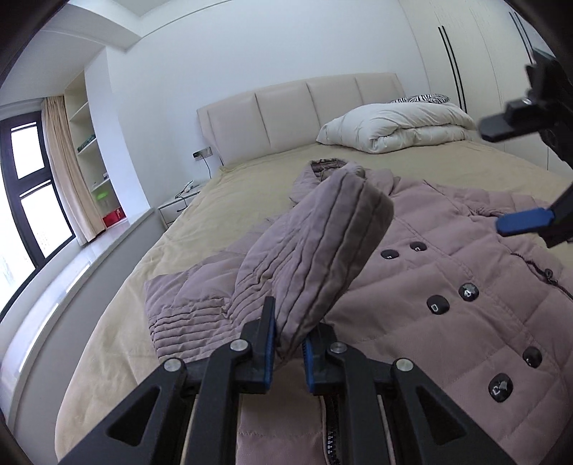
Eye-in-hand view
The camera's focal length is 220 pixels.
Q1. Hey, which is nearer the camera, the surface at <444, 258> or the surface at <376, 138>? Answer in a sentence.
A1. It looks like the surface at <444, 258> is nearer.

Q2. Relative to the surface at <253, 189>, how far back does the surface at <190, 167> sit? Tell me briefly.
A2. Something like 0.968 meters.

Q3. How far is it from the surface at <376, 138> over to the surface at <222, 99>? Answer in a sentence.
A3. My estimate is 1.403 meters.

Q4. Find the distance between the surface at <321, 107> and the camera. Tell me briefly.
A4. Somewhere near 1.509 meters.

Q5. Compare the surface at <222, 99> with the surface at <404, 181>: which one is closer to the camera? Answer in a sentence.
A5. The surface at <404, 181> is closer.

